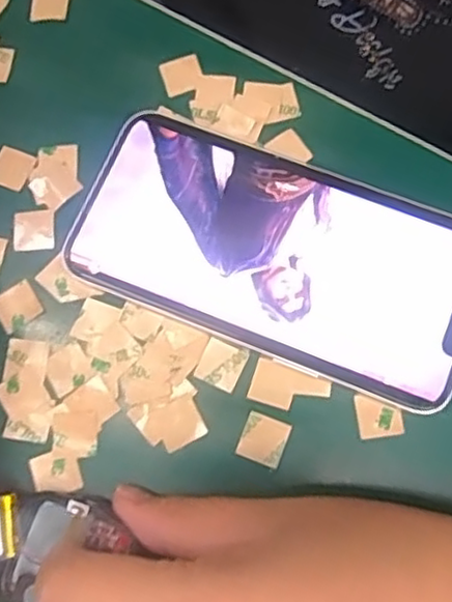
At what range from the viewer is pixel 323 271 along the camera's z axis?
0.779 feet

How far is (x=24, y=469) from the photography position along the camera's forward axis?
0.791ft

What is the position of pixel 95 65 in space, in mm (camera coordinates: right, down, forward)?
(-52, -96, 275)

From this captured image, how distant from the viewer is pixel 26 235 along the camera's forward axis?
0.853ft

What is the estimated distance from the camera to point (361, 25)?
281 millimetres

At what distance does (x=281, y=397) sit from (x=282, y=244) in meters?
0.05

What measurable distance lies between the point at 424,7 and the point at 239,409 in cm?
16.8

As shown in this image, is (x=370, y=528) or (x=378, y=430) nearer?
(x=370, y=528)

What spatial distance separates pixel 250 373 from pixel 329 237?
5.6 cm

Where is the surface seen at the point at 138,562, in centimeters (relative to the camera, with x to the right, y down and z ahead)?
(-2.1, 6.4, 17.5)

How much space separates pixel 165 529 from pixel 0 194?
0.457 ft

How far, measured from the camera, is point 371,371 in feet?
0.75

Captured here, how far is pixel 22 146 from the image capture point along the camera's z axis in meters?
0.27

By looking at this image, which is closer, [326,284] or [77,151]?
[326,284]

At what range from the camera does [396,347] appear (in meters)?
0.23

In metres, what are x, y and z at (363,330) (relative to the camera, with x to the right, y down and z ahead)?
(0.048, 0.010, 0.232)

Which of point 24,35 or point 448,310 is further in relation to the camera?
point 24,35

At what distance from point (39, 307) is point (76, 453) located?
54 mm

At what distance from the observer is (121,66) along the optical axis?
0.895 feet

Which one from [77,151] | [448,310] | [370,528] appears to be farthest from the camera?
[77,151]

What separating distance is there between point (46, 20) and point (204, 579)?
8.97 inches

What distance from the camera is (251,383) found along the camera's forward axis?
240 mm

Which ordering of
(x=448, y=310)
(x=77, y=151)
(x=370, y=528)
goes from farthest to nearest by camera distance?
1. (x=77, y=151)
2. (x=448, y=310)
3. (x=370, y=528)
